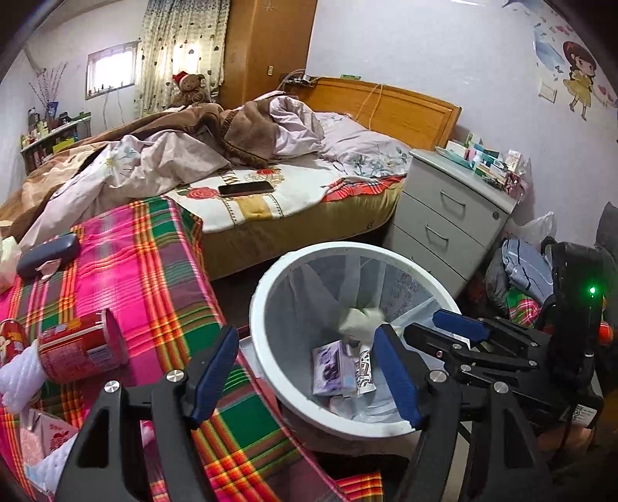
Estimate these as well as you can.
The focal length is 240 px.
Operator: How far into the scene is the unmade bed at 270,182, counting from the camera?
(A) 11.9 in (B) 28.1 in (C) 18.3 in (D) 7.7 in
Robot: B
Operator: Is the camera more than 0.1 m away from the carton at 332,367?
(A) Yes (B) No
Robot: A
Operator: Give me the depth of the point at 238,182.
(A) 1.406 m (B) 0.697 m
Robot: B
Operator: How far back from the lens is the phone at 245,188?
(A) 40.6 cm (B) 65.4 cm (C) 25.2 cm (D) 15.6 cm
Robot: B
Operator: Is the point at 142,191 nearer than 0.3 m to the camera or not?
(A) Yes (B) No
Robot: B
